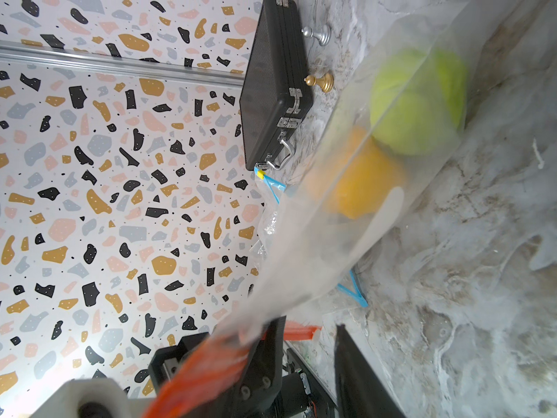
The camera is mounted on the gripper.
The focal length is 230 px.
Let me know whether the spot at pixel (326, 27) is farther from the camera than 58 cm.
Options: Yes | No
No
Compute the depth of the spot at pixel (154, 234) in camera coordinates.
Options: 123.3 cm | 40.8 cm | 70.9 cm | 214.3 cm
70.9 cm
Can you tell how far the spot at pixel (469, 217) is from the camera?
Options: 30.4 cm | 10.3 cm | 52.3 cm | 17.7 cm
17.7 cm
